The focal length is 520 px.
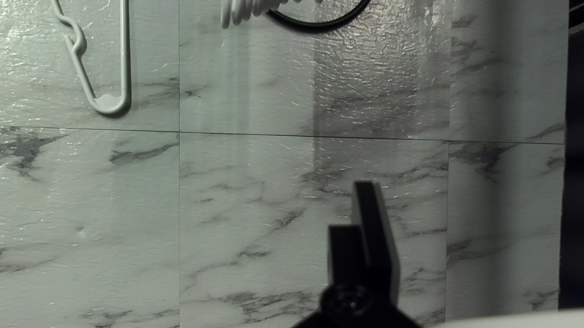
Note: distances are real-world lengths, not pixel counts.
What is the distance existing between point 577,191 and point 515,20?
302 mm

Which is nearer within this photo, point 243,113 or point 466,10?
point 243,113

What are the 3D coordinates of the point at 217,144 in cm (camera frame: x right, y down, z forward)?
(-8.0, -2.0, 56.6)

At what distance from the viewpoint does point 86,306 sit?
21.06 inches

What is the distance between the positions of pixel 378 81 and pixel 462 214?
188mm

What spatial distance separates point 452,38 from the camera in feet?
2.040

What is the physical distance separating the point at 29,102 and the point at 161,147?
0.134 meters

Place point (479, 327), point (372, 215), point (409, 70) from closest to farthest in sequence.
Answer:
point (479, 327)
point (372, 215)
point (409, 70)

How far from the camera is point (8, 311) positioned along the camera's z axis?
0.521 meters

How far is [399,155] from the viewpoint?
0.605 m

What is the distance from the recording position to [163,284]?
1.804ft

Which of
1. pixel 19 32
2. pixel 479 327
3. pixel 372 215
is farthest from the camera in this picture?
pixel 19 32

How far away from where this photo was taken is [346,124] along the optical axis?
59.4 cm

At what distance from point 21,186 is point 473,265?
509 millimetres

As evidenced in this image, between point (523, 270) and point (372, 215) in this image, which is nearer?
point (372, 215)

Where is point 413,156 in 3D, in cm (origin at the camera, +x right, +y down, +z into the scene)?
(14.3, -0.8, 60.8)

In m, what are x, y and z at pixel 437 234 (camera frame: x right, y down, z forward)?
(0.173, 0.084, 0.611)

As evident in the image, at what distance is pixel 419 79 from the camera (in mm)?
613

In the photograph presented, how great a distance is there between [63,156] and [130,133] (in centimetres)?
7.0

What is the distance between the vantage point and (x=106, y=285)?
53.9 centimetres

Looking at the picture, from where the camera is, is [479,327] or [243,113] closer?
[479,327]

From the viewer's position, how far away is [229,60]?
57.2 cm

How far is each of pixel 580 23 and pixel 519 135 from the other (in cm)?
26.4
